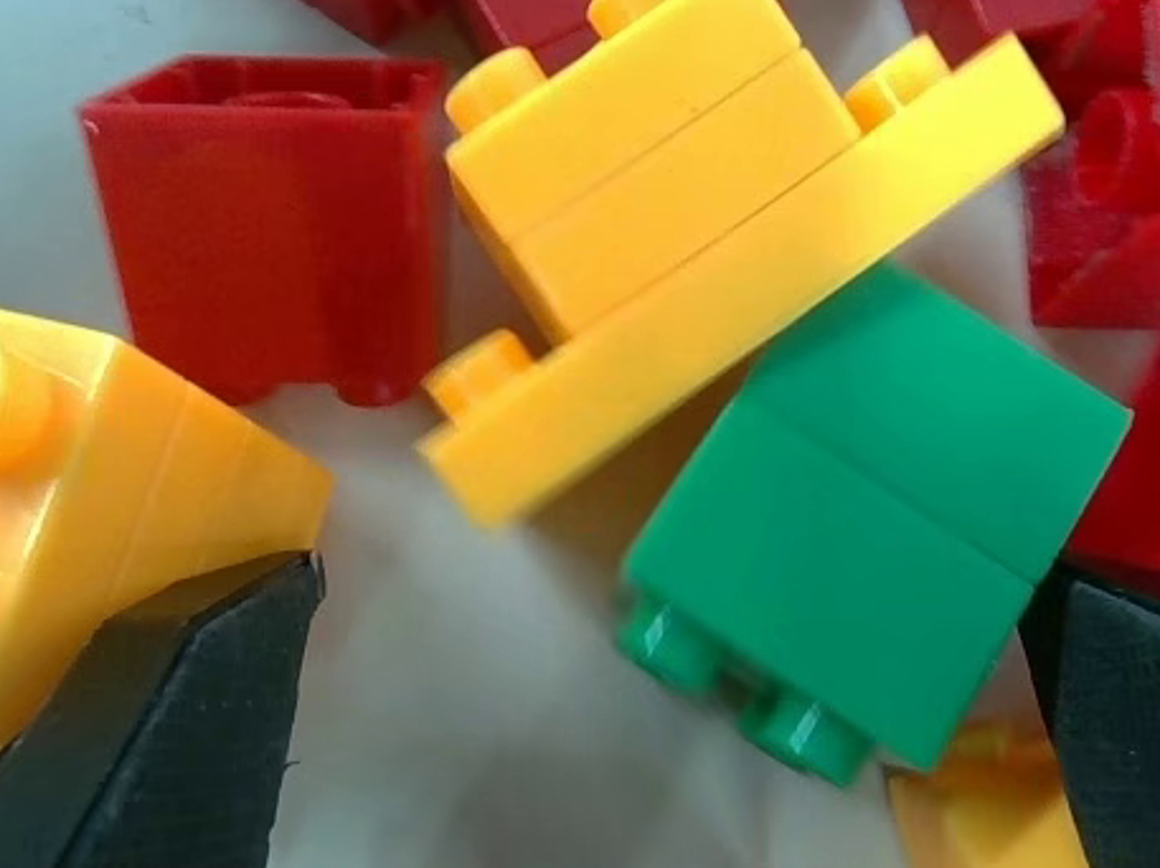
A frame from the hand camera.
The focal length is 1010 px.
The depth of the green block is 89 millimetres.
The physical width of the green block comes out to 32 millimetres.
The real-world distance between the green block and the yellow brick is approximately 32 millimetres.
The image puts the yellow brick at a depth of 88 millimetres.
